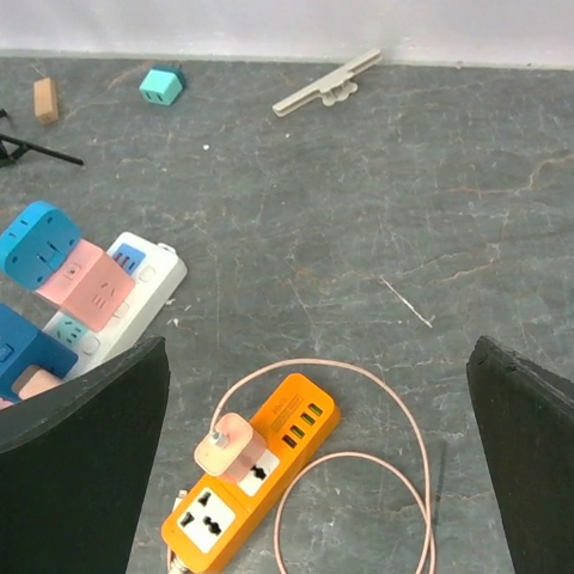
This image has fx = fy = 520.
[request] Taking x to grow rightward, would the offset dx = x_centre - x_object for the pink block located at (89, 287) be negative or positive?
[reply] Positive.
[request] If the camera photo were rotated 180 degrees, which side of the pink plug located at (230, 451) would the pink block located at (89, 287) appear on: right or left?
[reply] Right.
